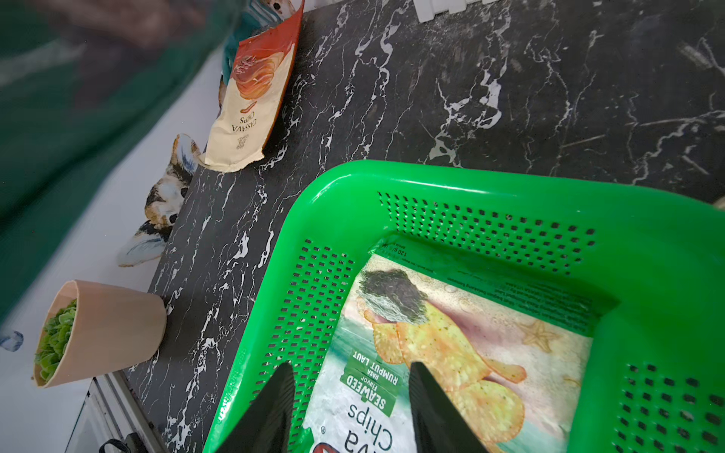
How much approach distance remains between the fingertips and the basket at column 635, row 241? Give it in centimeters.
The axial distance from the jaws to the basket at column 635, row 241 is 4.4cm.
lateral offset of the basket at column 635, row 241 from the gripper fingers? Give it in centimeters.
I need to move sideways to line up with the basket at column 635, row 241, and the move is 13.4cm to the right.
